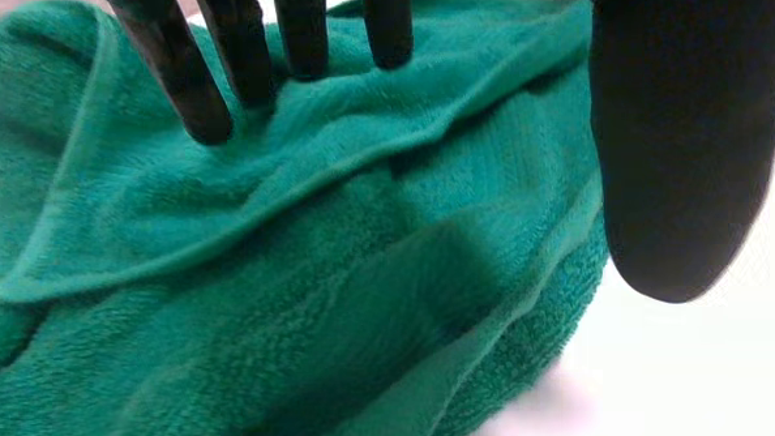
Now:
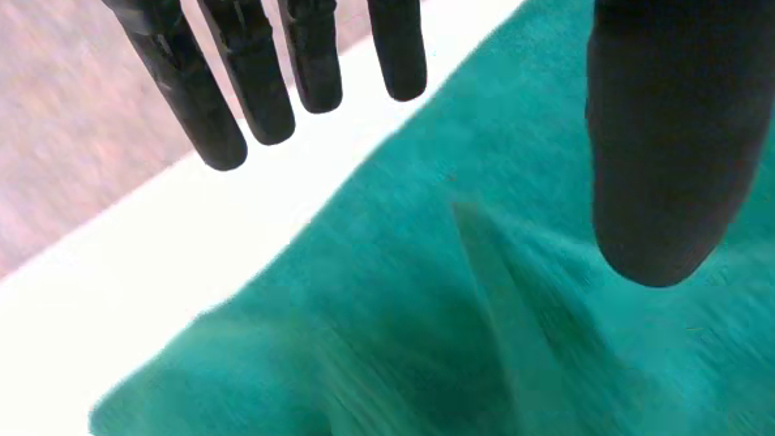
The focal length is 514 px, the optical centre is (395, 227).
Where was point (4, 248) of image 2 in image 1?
out of view
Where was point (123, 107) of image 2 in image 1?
[2, 2]
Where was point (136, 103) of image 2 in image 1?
[18, 0]
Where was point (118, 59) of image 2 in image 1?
out of view
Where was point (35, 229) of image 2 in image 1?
out of view
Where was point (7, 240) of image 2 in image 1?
out of view
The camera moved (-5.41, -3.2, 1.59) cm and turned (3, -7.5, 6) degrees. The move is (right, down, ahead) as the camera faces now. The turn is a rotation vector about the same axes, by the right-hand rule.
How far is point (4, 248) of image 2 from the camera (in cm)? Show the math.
In image 1: out of view, so can't triangulate
Depth by eye ≈ 61.4 cm
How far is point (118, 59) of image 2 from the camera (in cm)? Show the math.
In image 1: out of view, so can't triangulate
Depth by eye ≈ 60.1 cm
